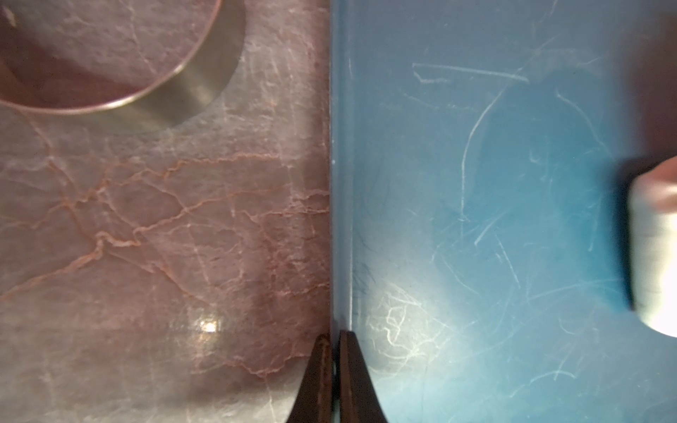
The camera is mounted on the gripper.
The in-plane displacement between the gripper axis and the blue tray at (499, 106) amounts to 6.5 cm right and 8.0 cm up.
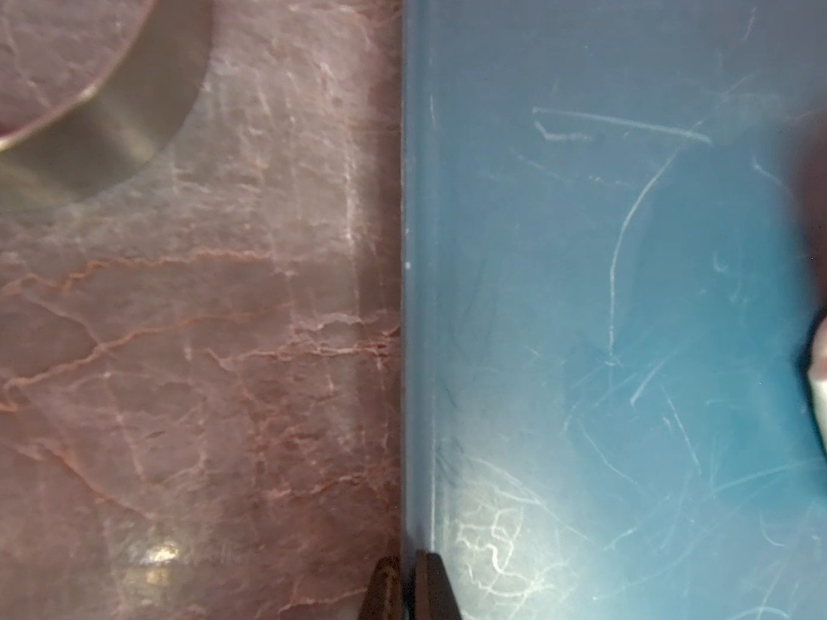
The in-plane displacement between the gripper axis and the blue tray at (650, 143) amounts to 6.0 cm right and 8.5 cm up.
